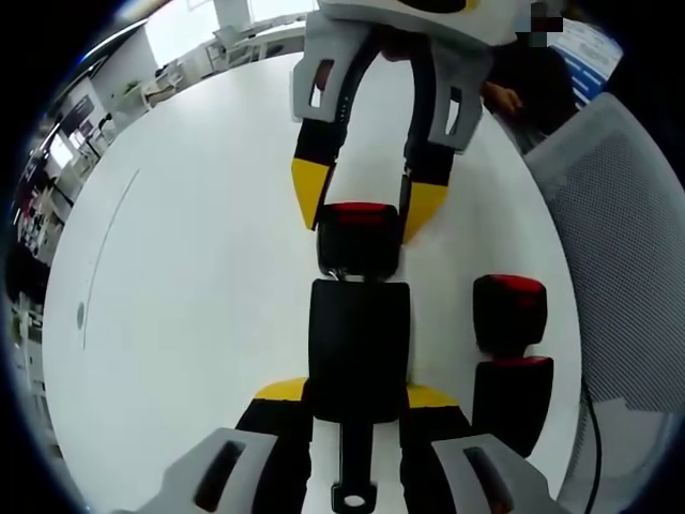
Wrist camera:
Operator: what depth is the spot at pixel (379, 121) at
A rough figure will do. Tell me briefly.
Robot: About 21 cm.
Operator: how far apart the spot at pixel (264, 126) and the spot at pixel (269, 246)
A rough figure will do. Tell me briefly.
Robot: roughly 17 cm
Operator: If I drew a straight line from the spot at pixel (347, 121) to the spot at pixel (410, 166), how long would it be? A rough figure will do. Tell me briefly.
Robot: Roughly 4 cm in a straight line.
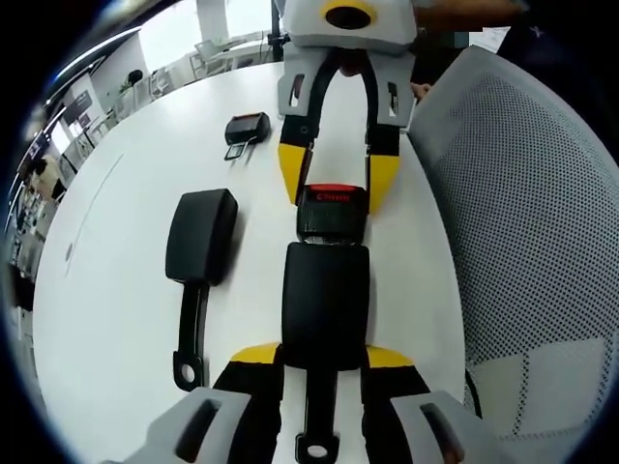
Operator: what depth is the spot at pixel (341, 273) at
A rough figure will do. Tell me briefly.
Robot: About 11 cm.
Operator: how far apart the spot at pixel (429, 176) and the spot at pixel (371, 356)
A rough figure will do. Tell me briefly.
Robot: roughly 21 cm
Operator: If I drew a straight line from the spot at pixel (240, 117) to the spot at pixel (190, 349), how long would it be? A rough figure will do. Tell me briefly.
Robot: Roughly 26 cm in a straight line.
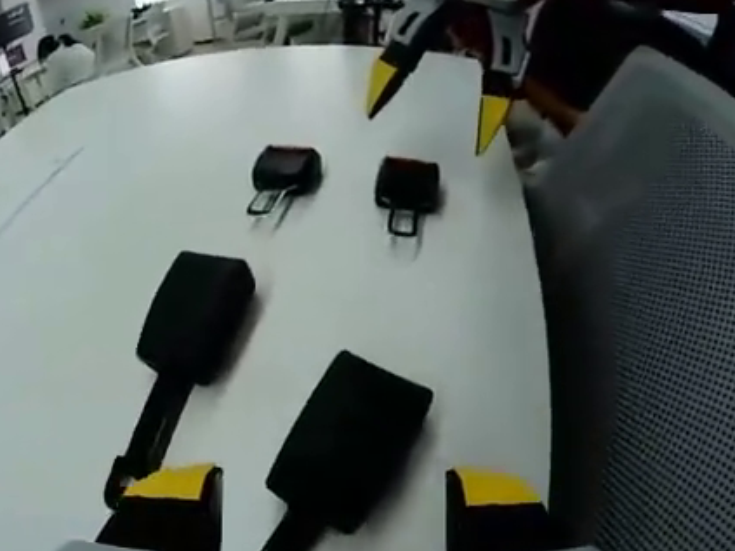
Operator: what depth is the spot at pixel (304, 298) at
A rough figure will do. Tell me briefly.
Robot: About 23 cm.
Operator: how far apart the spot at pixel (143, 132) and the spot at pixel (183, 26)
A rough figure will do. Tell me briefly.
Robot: roughly 406 cm
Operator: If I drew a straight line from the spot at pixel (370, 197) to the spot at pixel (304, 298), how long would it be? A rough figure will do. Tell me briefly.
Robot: Roughly 11 cm in a straight line.
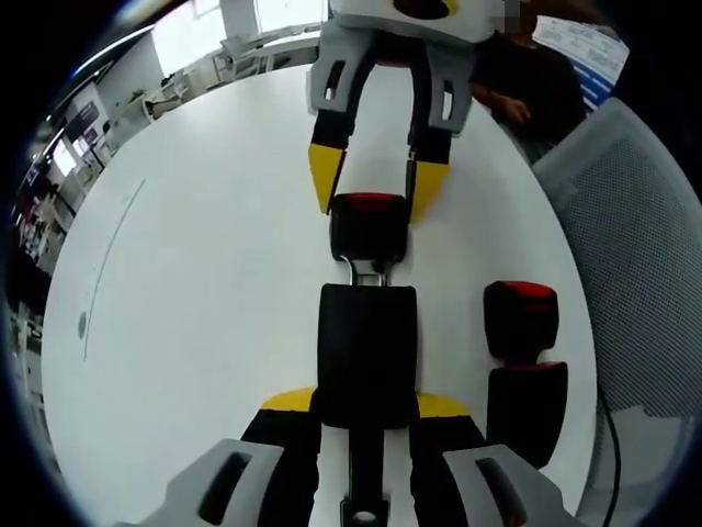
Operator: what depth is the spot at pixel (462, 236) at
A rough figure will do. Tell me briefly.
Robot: About 17 cm.
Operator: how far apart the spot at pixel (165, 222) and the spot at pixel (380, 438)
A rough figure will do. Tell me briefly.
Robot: roughly 27 cm
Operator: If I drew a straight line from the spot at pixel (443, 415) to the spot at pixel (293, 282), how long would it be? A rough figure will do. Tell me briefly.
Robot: Roughly 12 cm in a straight line.
